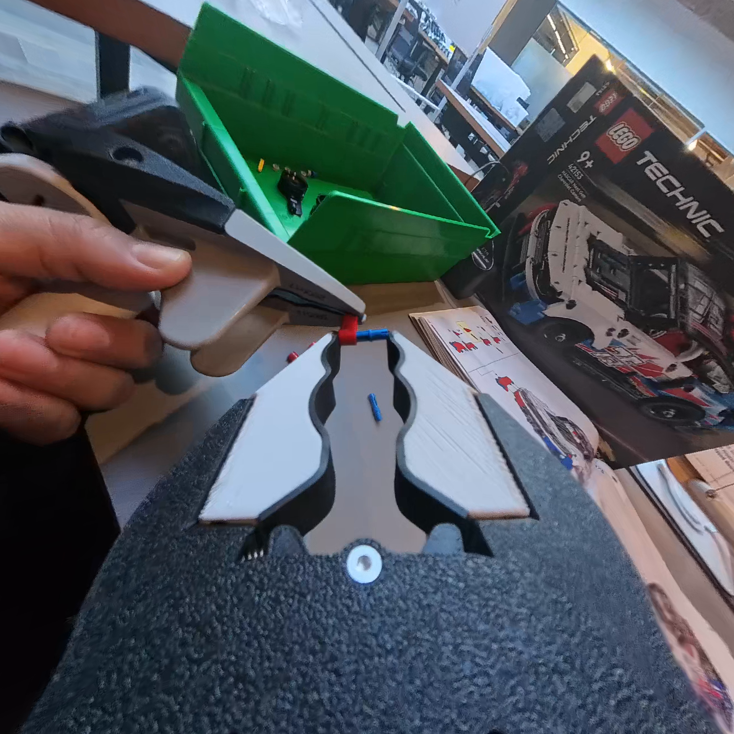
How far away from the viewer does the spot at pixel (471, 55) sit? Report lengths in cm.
Roughly 263.4cm.
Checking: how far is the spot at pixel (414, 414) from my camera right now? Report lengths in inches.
3.5in or so.
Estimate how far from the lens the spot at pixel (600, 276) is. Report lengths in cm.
39.6cm, roughly.
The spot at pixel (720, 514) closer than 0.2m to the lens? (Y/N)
N
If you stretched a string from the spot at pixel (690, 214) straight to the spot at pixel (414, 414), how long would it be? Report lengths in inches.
My estimate is 17.6in.
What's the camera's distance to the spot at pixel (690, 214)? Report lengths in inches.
About 13.0in.
